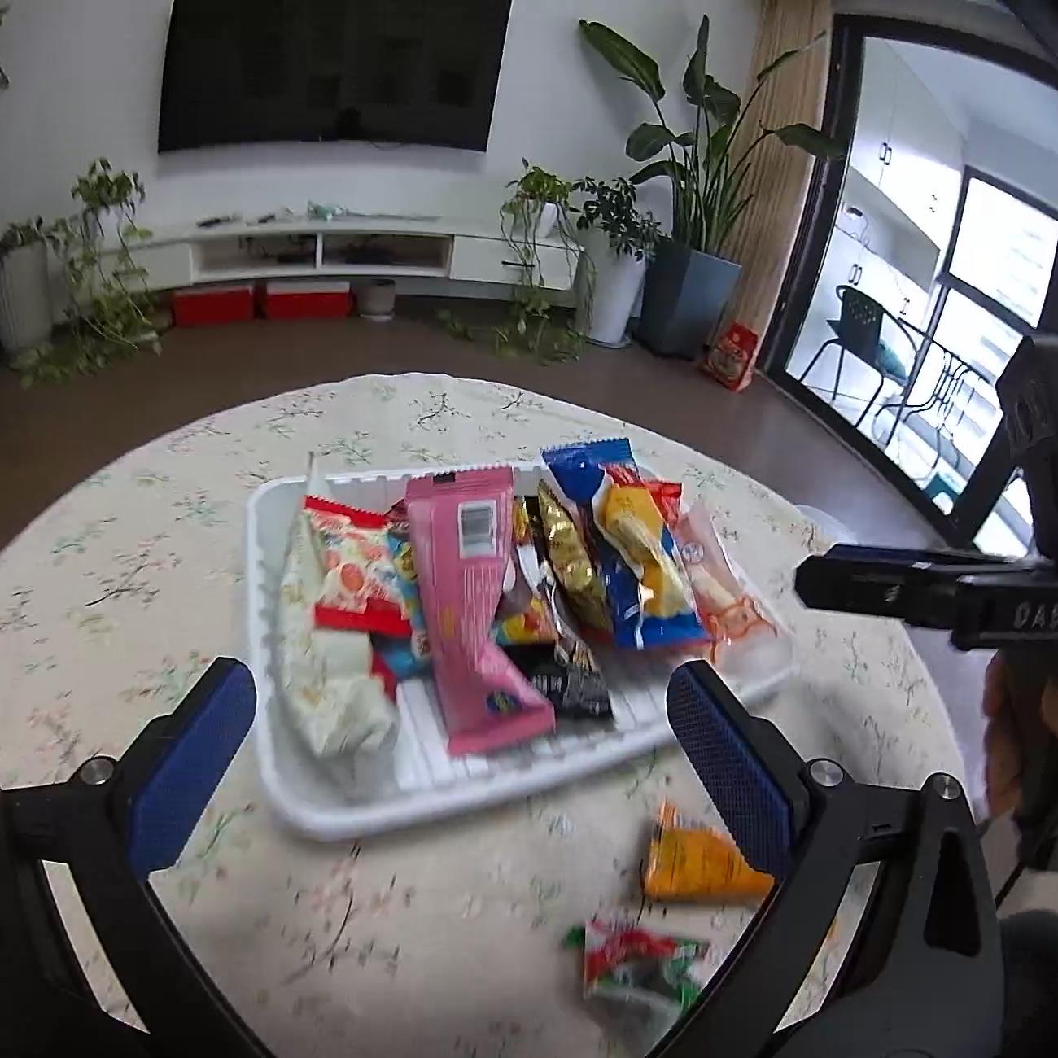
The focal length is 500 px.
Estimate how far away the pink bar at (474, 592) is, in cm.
19.3
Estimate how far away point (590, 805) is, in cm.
17.5
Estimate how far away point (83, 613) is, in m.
0.200
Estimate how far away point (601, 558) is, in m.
0.233
